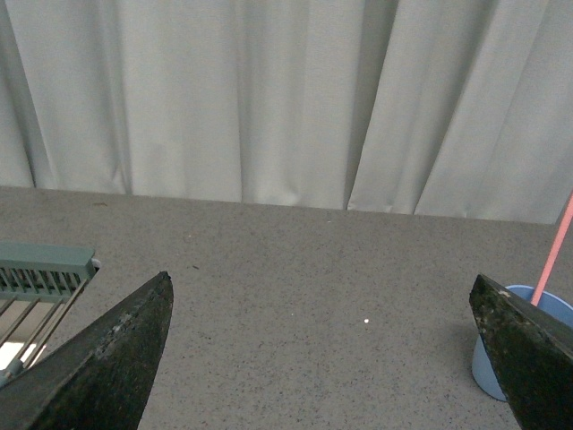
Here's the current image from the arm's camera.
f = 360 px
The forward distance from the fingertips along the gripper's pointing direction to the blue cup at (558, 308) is 18.2 centimetres.
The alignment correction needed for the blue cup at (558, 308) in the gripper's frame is 26.1 centimetres right and 18.2 centimetres down.
